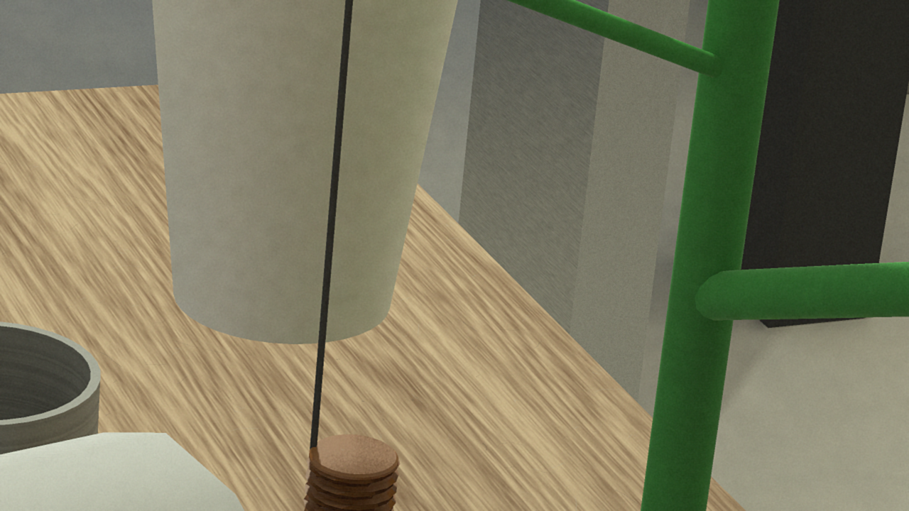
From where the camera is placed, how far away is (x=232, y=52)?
0.727m

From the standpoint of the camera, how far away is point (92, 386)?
85.7cm

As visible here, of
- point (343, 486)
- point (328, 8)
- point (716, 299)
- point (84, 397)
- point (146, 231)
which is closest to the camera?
point (343, 486)

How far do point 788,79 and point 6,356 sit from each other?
186.7 cm

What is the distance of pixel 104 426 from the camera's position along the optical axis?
3.464 feet

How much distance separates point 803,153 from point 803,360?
19.7 cm

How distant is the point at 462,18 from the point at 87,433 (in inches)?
107.43

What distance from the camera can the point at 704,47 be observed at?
0.663 m

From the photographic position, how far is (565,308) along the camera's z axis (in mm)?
2222

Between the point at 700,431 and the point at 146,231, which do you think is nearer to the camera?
the point at 700,431

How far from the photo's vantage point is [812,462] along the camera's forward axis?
2518 mm

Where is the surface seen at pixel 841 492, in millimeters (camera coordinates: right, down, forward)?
(337, 206, 2469)

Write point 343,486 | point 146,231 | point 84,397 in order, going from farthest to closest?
1. point 146,231
2. point 84,397
3. point 343,486

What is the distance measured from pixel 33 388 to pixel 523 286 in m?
1.410

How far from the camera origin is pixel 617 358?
224.7cm

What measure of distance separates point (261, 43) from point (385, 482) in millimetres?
161

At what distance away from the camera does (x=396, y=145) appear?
751 mm

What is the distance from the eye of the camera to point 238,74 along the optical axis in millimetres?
730

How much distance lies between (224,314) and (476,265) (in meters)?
0.464

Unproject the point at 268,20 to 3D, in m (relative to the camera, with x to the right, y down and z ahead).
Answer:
(-0.047, -0.059, 0.720)

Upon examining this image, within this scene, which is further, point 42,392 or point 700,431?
point 42,392

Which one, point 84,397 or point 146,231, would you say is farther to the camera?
point 146,231

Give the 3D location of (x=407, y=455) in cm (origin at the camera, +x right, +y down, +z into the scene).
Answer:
(-1.7, 7.5, 105.6)
